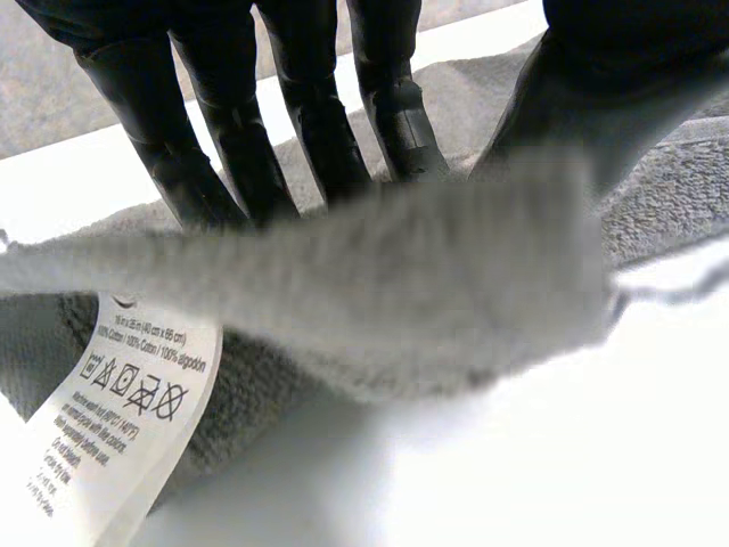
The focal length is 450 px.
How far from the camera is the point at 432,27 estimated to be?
0.77 meters

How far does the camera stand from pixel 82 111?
21.45 inches

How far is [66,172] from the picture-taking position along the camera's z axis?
1.460 feet

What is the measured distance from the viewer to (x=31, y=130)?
1.722 ft

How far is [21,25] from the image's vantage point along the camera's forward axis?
485 mm
